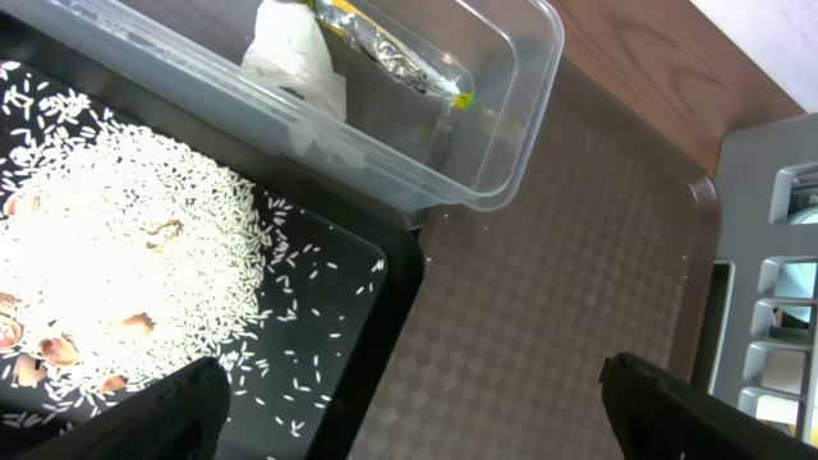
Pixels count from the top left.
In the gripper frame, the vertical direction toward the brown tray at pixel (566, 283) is down.
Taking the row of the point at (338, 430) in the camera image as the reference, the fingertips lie above it.
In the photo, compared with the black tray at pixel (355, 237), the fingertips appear lower.
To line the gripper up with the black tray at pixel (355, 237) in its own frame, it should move 3.8 cm left and 5.6 cm down.
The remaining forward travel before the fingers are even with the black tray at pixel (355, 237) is 18.2 cm.
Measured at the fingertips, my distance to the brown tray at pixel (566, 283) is 29.2 cm.
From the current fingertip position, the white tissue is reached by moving 7.5 cm left, 5.6 cm up and 19.9 cm forward.
